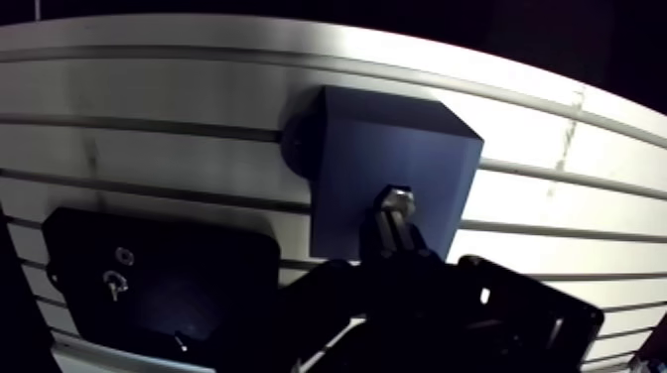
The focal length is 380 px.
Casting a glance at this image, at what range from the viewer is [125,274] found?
11.16 inches

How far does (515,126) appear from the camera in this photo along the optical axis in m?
0.23

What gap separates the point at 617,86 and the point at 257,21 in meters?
0.27

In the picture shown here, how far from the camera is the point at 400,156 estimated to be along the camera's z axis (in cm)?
16.8

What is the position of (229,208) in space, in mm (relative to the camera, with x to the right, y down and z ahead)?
(-63, 13, 262)

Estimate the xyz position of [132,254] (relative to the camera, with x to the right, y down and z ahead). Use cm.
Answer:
(-14.8, 5.1, 27.5)

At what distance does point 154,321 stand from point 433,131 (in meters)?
0.29

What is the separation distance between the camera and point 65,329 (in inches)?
13.24

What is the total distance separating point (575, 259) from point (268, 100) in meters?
0.30

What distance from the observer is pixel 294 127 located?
0.740 ft

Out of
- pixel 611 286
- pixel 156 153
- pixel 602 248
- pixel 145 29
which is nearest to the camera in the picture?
pixel 145 29

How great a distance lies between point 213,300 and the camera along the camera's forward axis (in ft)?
0.96

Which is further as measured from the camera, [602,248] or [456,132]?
[602,248]

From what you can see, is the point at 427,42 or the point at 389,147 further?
the point at 427,42

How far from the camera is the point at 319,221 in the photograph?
183 mm

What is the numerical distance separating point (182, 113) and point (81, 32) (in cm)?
9.3

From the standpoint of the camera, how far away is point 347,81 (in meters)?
0.22

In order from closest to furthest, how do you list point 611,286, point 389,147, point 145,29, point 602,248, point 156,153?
point 389,147 < point 145,29 < point 156,153 < point 602,248 < point 611,286

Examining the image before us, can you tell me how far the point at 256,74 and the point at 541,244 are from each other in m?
0.26

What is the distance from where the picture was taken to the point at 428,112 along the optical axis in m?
0.20

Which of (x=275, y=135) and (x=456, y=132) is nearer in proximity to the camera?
(x=456, y=132)

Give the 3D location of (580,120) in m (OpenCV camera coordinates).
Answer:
(0.194, -0.052, 0.231)

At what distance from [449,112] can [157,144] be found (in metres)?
0.18
